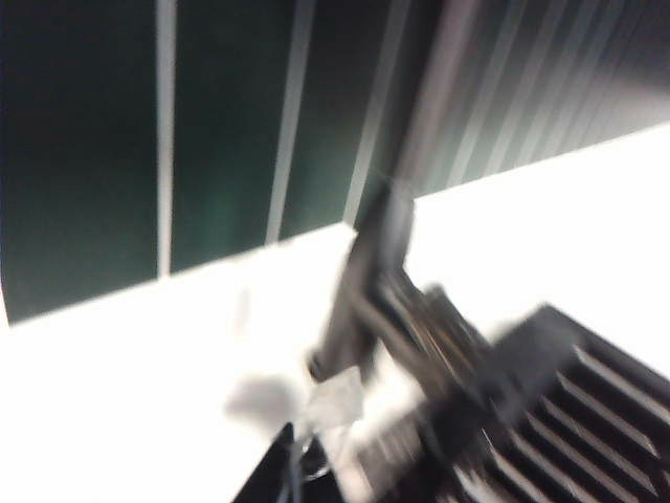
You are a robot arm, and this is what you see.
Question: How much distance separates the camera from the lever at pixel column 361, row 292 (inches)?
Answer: Its depth is about 10.6 in.

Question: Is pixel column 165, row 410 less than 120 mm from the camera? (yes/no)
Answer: No

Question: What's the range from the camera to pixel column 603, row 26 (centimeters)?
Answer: That's 54.3 cm.

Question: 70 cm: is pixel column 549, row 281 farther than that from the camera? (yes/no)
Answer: No

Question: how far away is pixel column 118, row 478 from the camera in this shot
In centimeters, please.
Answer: The camera is 23.2 cm from pixel column 118, row 478.

